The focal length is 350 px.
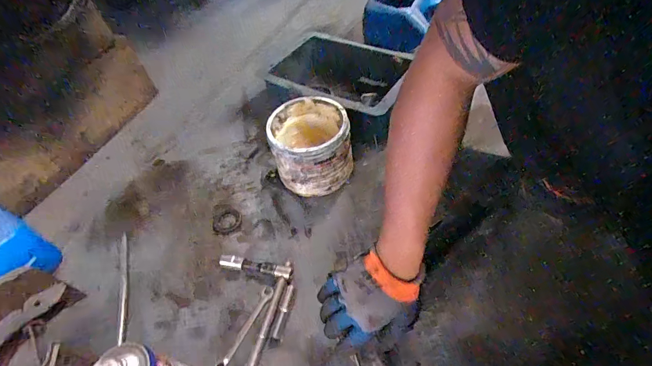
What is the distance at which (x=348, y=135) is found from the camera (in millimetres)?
615

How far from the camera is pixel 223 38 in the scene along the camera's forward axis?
0.673 metres

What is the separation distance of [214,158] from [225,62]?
0.713 ft

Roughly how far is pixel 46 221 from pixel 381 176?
0.815 metres

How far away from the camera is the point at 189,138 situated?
0.893m

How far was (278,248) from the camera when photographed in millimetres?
661

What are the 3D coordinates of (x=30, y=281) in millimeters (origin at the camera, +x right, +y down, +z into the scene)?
(-497, 166, 581)

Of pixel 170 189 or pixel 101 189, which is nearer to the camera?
pixel 170 189

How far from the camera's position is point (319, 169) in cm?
63.0

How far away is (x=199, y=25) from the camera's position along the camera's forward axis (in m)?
0.610

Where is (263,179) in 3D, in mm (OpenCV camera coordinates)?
(-136, -7, 748)

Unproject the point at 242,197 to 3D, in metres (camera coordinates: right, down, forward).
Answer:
(-0.174, 0.029, 0.716)

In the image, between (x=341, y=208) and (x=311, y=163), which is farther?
(x=341, y=208)

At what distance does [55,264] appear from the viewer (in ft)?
2.024

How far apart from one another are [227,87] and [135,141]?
28.3cm

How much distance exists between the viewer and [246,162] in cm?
78.8

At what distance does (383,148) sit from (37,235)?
65.1cm

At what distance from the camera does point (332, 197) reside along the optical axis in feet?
2.221

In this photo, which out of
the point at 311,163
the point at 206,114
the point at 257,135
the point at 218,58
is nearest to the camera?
the point at 311,163

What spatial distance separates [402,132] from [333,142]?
141 millimetres

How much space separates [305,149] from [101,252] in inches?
17.66

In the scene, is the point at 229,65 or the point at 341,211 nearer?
the point at 341,211

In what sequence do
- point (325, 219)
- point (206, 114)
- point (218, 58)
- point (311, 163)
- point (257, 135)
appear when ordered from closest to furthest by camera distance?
point (311, 163), point (325, 219), point (218, 58), point (257, 135), point (206, 114)
